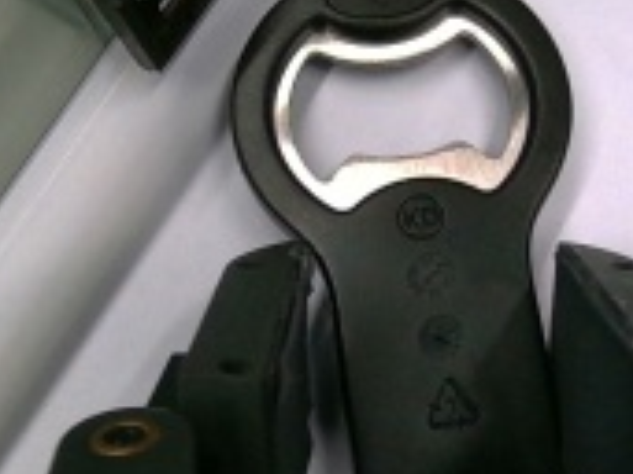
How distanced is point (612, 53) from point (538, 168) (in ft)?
0.089

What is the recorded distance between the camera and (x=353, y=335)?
0.099 metres

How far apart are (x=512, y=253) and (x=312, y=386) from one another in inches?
1.20

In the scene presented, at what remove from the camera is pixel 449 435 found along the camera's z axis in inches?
3.74

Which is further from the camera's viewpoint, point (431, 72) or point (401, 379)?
point (431, 72)

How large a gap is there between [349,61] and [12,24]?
0.164 ft

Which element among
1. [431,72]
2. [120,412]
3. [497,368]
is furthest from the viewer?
[431,72]

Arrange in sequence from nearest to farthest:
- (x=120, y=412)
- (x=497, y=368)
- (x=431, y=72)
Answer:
1. (x=120, y=412)
2. (x=497, y=368)
3. (x=431, y=72)

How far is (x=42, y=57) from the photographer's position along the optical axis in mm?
123

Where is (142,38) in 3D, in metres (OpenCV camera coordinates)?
(-0.022, -0.025, 0.109)

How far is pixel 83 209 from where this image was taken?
0.117m

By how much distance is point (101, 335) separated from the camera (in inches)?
4.45

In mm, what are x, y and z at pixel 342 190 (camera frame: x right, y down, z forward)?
(4, -6, 107)

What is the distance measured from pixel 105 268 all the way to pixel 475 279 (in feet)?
0.169

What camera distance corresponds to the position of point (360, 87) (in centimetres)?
11.8

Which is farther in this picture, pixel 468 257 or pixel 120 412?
pixel 468 257

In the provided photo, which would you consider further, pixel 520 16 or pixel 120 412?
pixel 520 16

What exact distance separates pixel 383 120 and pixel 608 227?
0.118 feet

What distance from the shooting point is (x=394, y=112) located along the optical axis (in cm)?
11.7

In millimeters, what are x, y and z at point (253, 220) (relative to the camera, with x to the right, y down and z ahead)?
(-9, -2, 116)

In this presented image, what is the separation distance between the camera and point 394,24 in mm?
115

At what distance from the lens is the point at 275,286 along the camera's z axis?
90 millimetres
